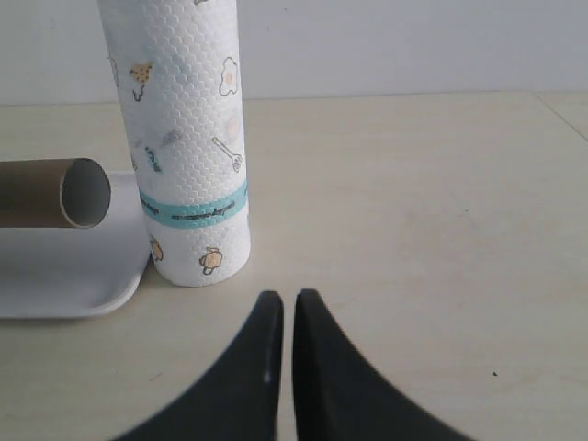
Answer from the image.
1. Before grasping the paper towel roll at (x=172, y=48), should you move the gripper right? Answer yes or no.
No.
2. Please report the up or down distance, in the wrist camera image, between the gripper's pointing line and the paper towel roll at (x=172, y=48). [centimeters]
up by 6.3
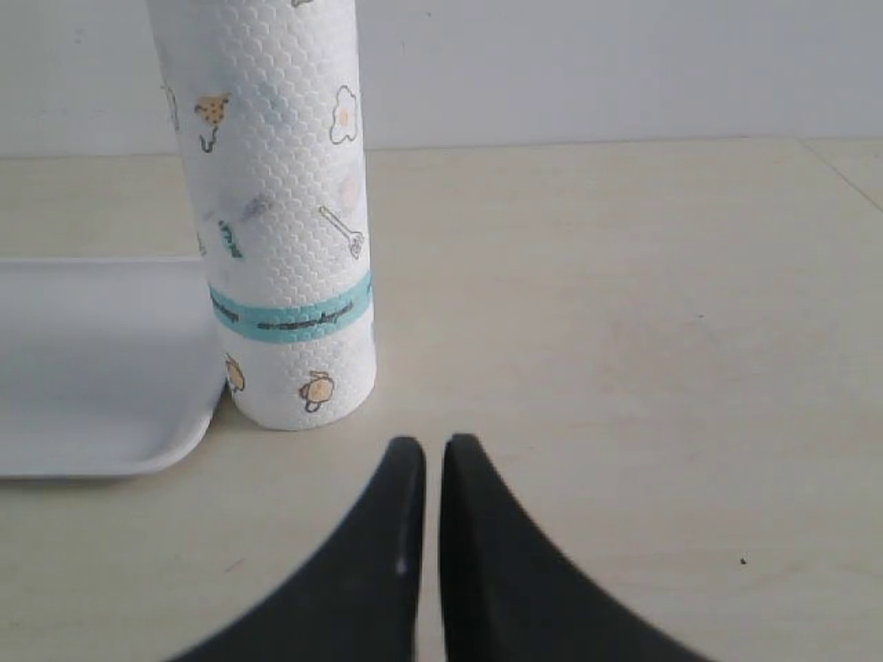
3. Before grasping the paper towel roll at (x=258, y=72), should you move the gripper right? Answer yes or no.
No.
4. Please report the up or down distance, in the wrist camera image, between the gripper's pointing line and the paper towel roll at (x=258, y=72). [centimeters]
up by 6.3
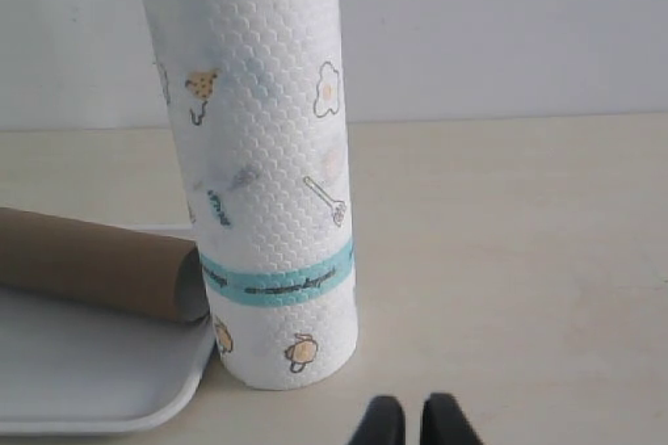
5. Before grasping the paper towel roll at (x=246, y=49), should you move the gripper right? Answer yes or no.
No.
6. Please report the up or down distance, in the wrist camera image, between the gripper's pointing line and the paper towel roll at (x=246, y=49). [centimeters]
up by 6.3
